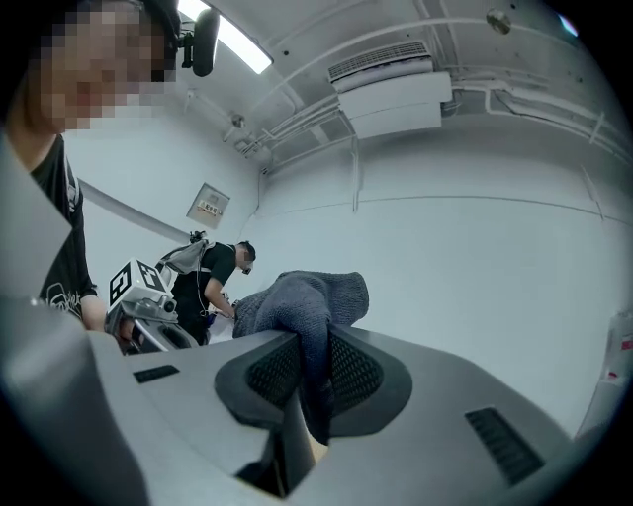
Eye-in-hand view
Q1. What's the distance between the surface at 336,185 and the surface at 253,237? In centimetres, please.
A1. about 145.6cm

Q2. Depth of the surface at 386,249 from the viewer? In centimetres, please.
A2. about 108.0cm

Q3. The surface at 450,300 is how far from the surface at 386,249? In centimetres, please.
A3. about 57.0cm

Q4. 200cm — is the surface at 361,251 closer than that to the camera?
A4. yep

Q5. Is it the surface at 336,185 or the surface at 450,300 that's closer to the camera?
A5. the surface at 450,300

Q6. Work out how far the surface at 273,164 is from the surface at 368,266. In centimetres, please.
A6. about 249.3cm

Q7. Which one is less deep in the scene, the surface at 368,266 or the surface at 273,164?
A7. the surface at 368,266

